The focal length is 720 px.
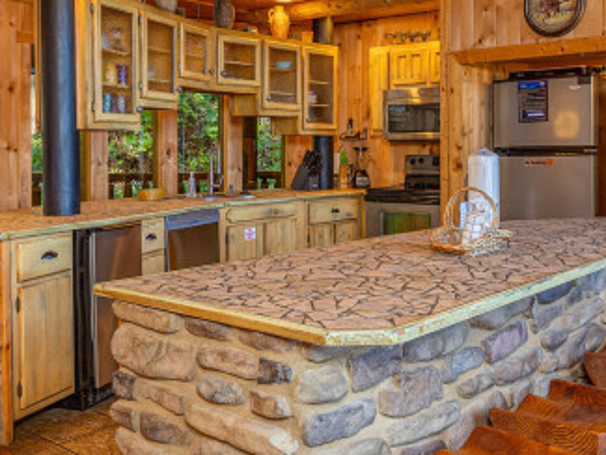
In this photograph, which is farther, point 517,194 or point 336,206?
point 336,206

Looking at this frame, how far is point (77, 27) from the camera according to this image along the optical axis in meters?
3.71

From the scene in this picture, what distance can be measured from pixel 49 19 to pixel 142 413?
7.57 ft

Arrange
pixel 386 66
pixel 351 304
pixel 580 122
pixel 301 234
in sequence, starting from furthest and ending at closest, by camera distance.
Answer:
1. pixel 386 66
2. pixel 301 234
3. pixel 580 122
4. pixel 351 304

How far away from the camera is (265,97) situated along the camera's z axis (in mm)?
5377

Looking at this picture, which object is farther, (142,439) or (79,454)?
(79,454)

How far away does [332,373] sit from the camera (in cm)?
157

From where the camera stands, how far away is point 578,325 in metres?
2.52

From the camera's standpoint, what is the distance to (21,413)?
323 centimetres

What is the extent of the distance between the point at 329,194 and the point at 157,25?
175cm

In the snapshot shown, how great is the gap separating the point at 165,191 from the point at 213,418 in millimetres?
3620

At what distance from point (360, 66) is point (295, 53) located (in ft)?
3.57

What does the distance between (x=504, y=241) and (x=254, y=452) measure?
1.32 m

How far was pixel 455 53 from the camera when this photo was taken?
4.68m

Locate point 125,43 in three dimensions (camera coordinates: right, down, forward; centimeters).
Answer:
(-102, -107, 419)

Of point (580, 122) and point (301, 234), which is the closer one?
point (580, 122)

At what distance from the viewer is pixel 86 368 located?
11.7ft

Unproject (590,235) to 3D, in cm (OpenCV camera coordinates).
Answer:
(113, 3, 275)

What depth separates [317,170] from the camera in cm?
563

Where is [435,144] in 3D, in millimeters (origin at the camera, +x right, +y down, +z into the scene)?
(1165, -732, 6170)

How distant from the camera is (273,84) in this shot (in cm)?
550

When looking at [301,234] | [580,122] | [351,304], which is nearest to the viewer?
[351,304]

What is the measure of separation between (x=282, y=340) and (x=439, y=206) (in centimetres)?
385
